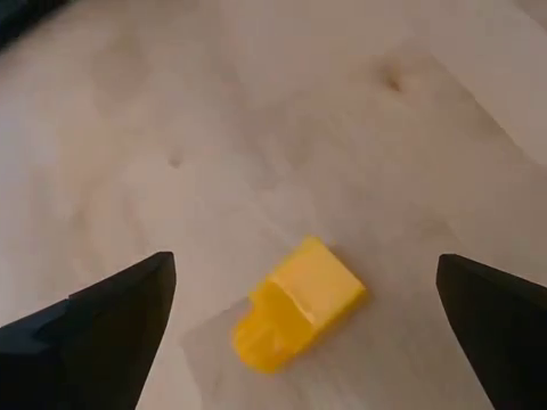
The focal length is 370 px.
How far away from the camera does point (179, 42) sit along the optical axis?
0.839 feet

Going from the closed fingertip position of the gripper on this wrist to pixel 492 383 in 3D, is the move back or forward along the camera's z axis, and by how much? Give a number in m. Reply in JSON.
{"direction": "back", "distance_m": 0.024}

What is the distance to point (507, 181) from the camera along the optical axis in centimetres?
16.5

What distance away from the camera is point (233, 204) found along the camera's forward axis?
0.670ft

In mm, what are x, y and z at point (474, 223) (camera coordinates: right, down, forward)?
(90, 8, 164)

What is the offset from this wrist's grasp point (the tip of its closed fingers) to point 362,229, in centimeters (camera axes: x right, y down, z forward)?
(3.2, -0.8, 6.9)

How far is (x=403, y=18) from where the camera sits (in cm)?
20.8

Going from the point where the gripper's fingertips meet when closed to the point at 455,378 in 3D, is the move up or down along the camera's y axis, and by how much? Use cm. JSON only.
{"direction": "down", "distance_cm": 5.1}

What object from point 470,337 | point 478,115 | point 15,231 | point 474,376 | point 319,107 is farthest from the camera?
point 15,231

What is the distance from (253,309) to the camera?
0.155 meters

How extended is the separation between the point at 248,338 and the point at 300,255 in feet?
0.132

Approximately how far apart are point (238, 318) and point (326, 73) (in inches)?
5.64

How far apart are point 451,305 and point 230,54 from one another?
0.660 ft

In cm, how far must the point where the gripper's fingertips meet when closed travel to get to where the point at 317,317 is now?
4.2

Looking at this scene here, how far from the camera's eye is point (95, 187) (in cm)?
23.9

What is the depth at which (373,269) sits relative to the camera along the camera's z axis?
171mm

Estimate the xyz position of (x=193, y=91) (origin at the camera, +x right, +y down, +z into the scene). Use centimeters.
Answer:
(-5.2, -7.3, 23.8)

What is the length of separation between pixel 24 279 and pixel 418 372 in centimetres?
23.5

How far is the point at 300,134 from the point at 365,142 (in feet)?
0.118

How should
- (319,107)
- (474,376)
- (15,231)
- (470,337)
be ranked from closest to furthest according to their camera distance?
(470,337)
(474,376)
(319,107)
(15,231)

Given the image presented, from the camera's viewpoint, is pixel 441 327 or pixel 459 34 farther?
pixel 459 34

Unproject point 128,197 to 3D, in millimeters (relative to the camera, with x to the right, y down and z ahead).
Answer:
(-90, -5, 228)

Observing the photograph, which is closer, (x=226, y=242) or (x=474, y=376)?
(x=474, y=376)

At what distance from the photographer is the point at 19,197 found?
257 millimetres

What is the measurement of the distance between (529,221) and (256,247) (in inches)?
4.94

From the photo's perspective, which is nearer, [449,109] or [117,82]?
[449,109]

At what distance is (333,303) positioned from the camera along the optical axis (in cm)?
14.3
